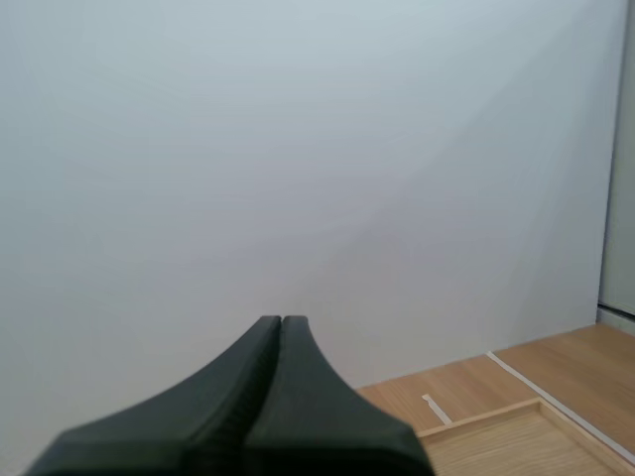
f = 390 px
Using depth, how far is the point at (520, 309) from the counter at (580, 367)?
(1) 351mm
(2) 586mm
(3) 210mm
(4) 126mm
4

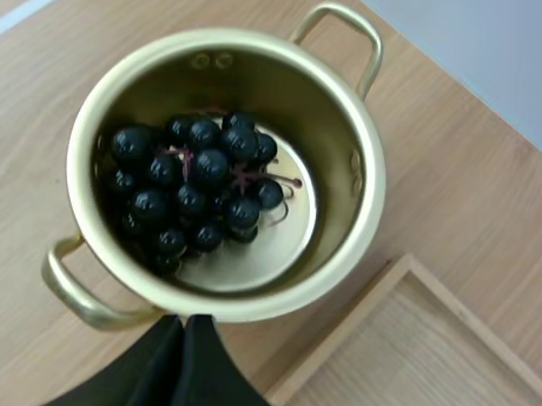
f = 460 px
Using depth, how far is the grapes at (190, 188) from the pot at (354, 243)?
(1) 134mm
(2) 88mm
2

